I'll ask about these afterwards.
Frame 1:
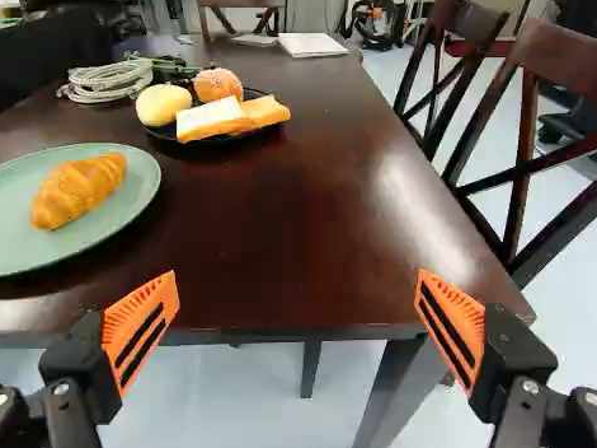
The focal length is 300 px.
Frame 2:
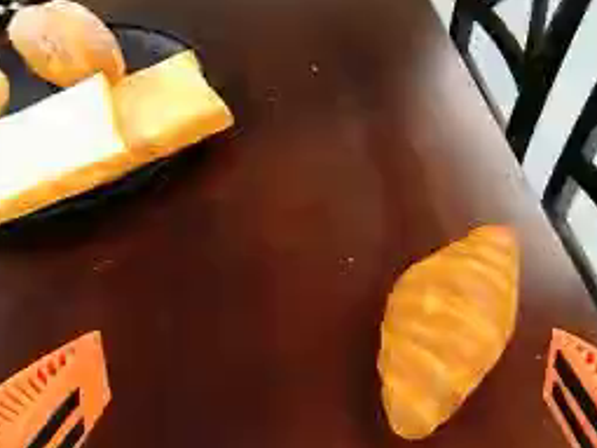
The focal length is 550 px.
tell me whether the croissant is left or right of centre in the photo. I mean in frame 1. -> Left.
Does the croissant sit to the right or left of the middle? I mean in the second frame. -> Right.
